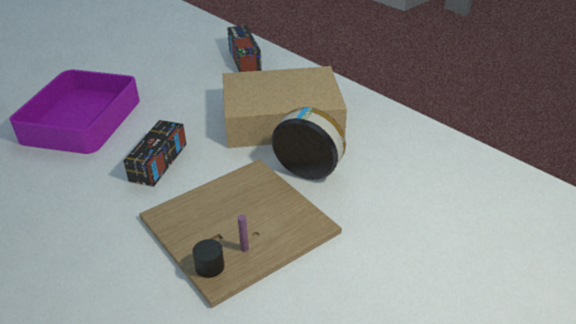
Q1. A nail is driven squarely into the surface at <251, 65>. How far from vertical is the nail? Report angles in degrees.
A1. 90

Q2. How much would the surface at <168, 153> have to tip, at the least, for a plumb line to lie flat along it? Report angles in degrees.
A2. 0

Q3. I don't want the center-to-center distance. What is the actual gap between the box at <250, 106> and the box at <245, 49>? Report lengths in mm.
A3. 71

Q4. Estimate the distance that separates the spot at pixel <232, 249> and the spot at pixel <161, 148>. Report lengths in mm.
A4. 175

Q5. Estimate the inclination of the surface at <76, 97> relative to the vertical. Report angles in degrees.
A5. 90

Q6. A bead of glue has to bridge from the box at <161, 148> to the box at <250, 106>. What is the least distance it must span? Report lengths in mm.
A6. 53

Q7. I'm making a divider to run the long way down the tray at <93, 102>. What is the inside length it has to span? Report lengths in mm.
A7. 138

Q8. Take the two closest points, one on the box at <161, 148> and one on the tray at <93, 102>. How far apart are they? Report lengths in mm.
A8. 71

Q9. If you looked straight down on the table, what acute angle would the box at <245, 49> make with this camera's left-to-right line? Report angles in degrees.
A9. 74

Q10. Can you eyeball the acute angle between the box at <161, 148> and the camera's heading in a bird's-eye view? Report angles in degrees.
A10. 18

